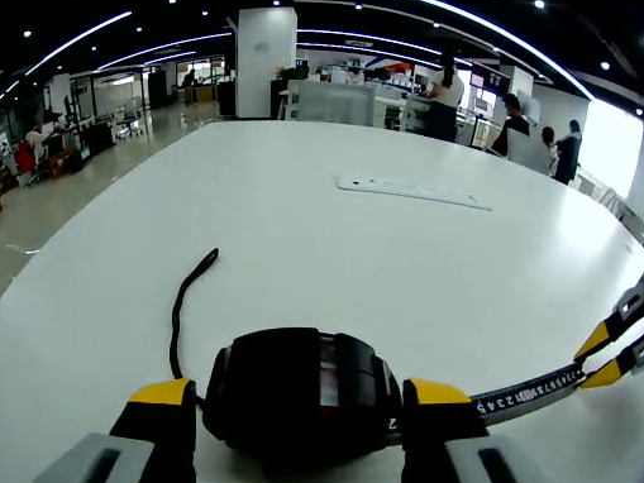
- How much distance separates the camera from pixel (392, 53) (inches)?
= 189.7
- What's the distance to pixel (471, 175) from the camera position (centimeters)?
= 58.5
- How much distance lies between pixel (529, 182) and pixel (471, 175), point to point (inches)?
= 13.7
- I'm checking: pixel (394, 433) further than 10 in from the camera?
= No
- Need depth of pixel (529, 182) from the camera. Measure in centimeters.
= 69.1
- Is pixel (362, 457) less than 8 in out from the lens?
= Yes
